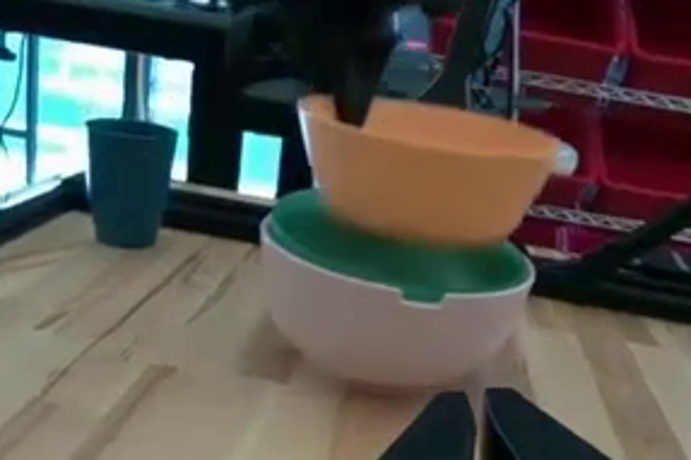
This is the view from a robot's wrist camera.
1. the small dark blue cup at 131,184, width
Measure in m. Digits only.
0.070
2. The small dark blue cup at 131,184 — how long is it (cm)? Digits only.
11.1
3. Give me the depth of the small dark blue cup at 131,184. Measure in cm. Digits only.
68.5
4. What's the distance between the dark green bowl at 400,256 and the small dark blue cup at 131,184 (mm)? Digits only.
321
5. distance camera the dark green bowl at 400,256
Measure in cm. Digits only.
48.0
